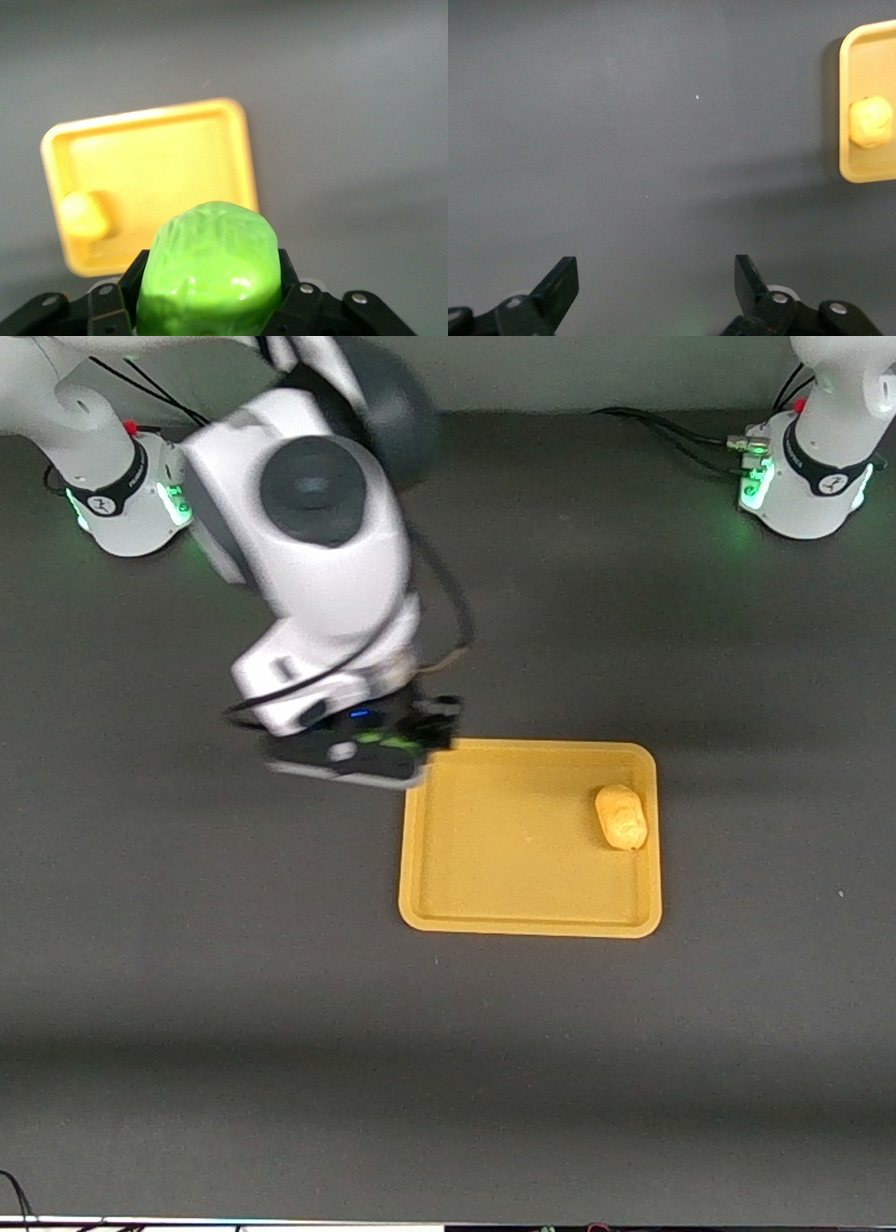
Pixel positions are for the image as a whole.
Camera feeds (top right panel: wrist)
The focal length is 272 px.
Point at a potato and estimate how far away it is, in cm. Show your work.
Pixel: (871, 122)
Edges: (870, 97), (870, 148)
Size in the image = 148 - 97 = 51 px
Real size ≈ 8.4 cm
Depth = focal length · real size / size in the image = 272 · 8.4 / 51 = 44.8 cm
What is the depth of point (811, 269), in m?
0.573
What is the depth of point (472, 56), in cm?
51.3
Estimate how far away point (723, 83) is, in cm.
49.2
